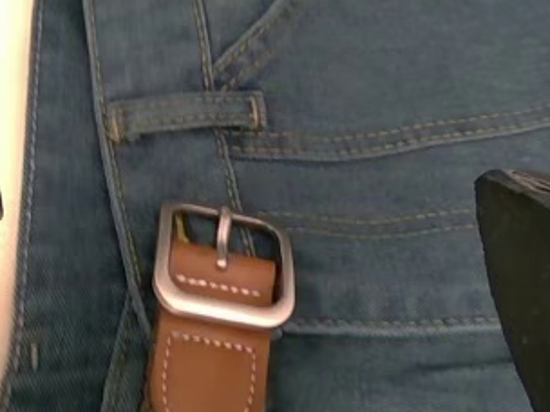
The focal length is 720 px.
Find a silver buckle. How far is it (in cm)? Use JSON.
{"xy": [189, 304], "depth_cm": 18.3}
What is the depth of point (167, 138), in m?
0.230
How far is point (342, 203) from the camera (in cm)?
23.3
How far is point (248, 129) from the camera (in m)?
0.242
